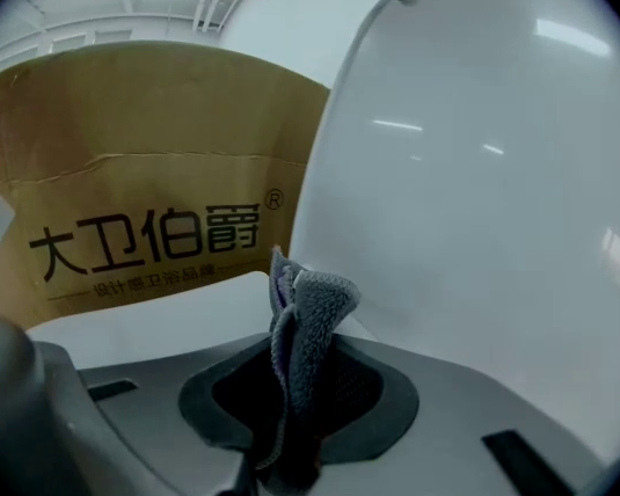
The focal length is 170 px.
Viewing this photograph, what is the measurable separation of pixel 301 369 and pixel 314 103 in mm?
301

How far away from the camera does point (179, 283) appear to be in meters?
0.225

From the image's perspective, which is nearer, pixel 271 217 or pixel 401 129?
pixel 401 129

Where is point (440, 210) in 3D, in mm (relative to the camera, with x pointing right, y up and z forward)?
(76, 22, 87)

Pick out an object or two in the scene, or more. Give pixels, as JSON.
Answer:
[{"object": "grey cloth", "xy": [306, 316]}, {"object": "lid", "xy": [488, 188]}]

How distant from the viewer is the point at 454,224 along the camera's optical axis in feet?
0.270

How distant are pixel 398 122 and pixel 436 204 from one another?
6.0cm

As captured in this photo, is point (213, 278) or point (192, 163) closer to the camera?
point (192, 163)

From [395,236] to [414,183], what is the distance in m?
0.036

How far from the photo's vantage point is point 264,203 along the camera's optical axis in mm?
252

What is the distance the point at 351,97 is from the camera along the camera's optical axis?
115 mm

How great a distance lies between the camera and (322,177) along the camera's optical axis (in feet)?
0.475

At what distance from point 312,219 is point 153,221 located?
196mm

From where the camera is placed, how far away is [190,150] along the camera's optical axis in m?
0.160

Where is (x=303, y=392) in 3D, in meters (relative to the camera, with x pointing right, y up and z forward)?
(-0.003, -0.076, 0.076)

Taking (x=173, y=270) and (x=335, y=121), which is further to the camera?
(x=173, y=270)

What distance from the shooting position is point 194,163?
171 mm

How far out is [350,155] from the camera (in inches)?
4.89
